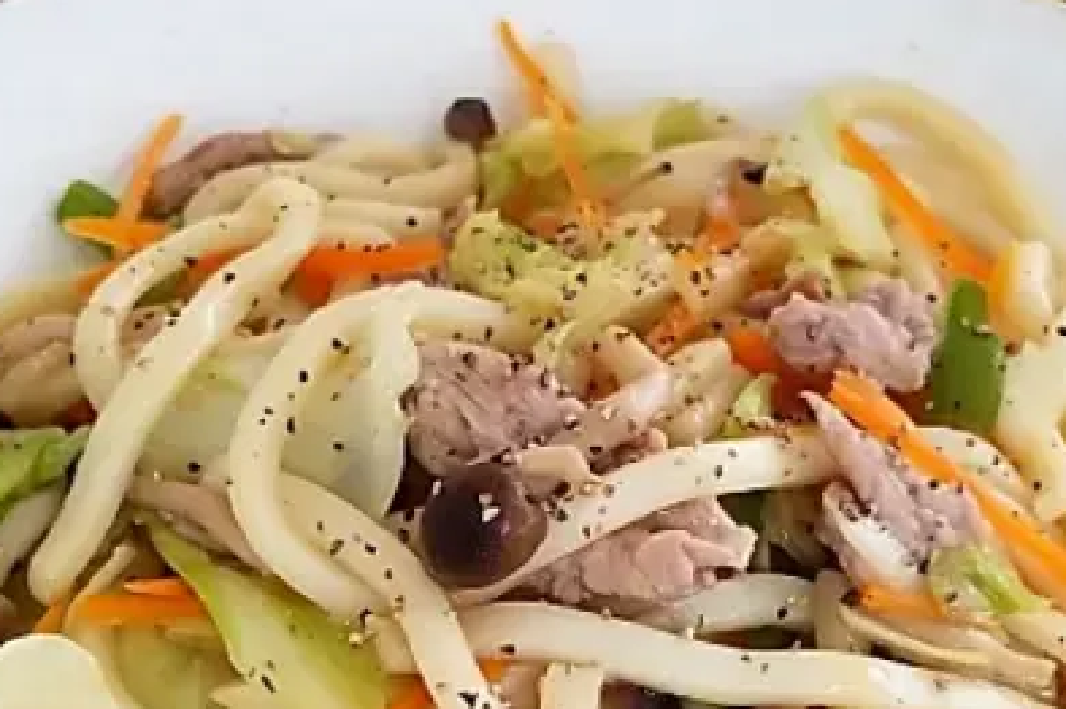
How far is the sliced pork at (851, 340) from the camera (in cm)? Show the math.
Opposite edges: (766, 319), (933, 349)
True size ~ 2.3 cm
Size in pixels = sqrt((933 - 766)**2 + (349 - 319)**2) = 170 px
Focal length ~ 2050 px
Distance from the camera = focal length * true size / size in pixels = 2050 * 2.3 / 170 = 27.7 cm
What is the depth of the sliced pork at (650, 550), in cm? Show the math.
Opposite edges: (527, 594), (724, 506)
True size ~ 2.7 cm
Size in pixels = sqrt((724 - 527)**2 + (594 - 506)**2) = 216 px
Distance from the camera = focal length * true size / size in pixels = 2050 * 2.7 / 216 = 25.6 cm
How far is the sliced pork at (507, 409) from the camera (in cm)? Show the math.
Opposite edges: (407, 411), (586, 411)
True size ~ 2.3 cm
Size in pixels = 586 - 407 = 179 px
Distance from the camera = focal length * true size / size in pixels = 2050 * 2.3 / 179 = 26.3 cm
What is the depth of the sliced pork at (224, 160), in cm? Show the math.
Opposite edges: (143, 215), (310, 135)
True size ~ 2.8 cm
Size in pixels = sqrt((310 - 143)**2 + (215 - 135)**2) = 185 px
Distance from the camera = focal length * true size / size in pixels = 2050 * 2.8 / 185 = 31.0 cm
